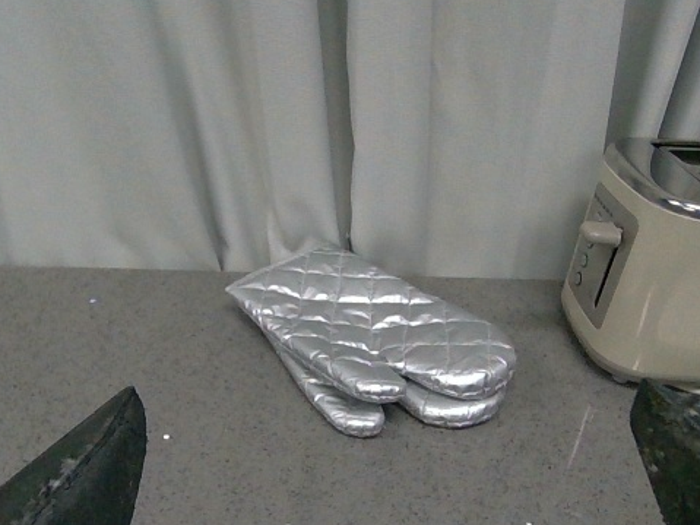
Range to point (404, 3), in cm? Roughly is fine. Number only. 53
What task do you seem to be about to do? Possibly picking up oven mitts
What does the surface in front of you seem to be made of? It looks like speckled grey stone or a stone-like composite.
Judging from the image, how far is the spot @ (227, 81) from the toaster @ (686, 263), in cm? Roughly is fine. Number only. 44
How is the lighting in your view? The lighting is fairly soft and dim, but everything on the counter is still easy to see.
